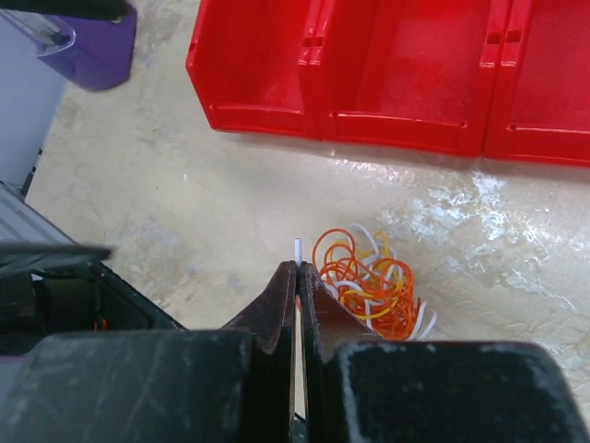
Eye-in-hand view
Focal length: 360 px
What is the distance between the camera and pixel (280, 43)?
It's 0.363 m away.
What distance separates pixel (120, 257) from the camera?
That's 0.434 m.
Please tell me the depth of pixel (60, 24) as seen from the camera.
The camera is 0.397 m from pixel (60, 24).
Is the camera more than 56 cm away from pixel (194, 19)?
Nope
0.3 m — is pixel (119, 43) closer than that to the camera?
Nope
